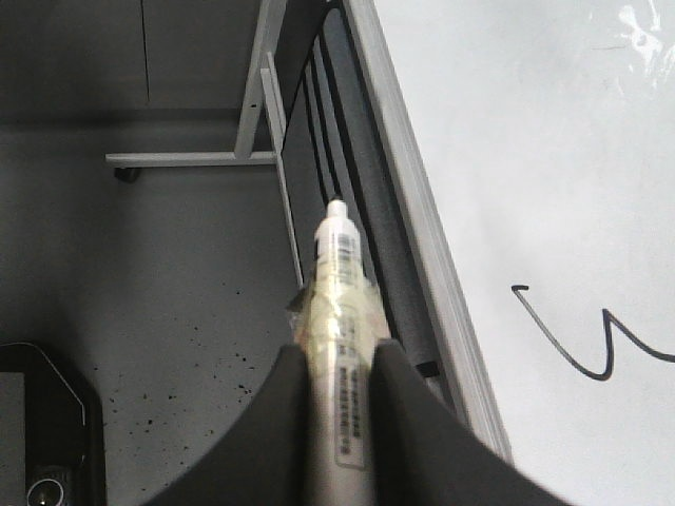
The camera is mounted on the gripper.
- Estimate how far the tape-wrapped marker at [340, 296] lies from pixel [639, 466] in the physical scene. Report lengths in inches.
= 8.1
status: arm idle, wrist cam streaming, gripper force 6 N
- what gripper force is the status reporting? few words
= 6 N
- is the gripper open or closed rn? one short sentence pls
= The gripper is closed around a marker.
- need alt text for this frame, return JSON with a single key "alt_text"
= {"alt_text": "Wrist camera view of a gripper holding a white marker, with a wavy black line on a white surface to the right and a grey floor to the left"}
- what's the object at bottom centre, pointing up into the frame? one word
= Marker
